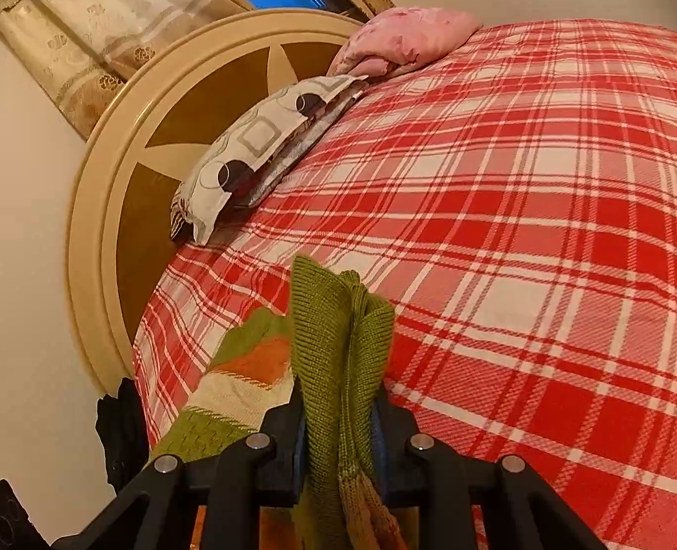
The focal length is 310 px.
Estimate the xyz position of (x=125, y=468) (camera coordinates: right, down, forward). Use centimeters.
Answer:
(-54.4, 47.4, 50.9)

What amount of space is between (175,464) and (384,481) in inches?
2.07

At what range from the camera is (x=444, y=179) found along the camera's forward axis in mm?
311

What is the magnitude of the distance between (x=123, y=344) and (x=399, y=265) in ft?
2.871

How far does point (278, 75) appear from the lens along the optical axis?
35.88 inches

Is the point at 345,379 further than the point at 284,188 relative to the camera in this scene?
No

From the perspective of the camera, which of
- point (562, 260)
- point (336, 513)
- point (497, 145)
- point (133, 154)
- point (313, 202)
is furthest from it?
point (133, 154)

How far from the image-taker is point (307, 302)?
0.337 ft

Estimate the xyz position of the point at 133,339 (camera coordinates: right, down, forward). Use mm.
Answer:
(-624, 183, 757)

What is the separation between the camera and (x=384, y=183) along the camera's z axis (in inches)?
14.87

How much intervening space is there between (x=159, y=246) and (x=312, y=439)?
887 mm

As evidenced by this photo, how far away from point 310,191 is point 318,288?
431mm

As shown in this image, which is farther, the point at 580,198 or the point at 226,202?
the point at 226,202

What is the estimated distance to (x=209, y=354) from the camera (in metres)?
0.368

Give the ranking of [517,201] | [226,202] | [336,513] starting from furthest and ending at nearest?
[226,202] > [517,201] > [336,513]

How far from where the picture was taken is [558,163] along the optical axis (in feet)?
0.726

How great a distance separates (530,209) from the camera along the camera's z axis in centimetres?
21.8

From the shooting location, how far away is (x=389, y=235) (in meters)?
0.308

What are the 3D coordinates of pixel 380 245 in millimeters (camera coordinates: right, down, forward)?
(43, -30, 305)

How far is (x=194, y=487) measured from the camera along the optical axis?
5.6cm

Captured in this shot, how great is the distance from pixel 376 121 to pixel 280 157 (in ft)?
0.760

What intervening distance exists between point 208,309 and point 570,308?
46.7 centimetres

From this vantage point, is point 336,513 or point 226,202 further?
point 226,202
